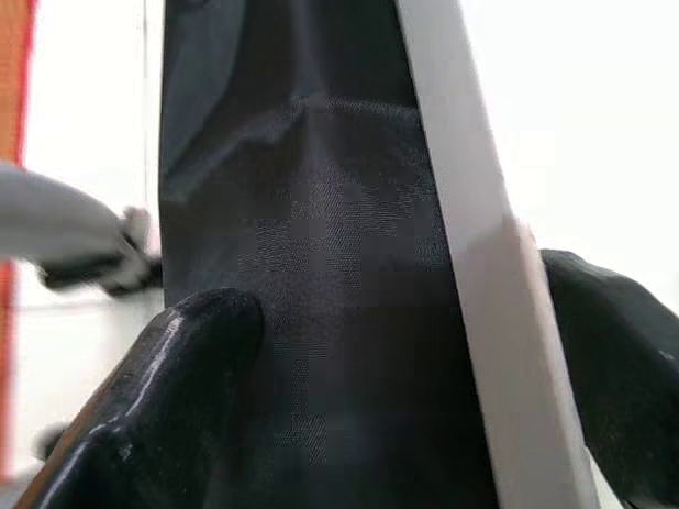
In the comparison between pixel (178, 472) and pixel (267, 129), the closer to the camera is pixel (178, 472).
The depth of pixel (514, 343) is 3.1 inches.
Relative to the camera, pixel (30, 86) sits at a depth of 31.2 inches.
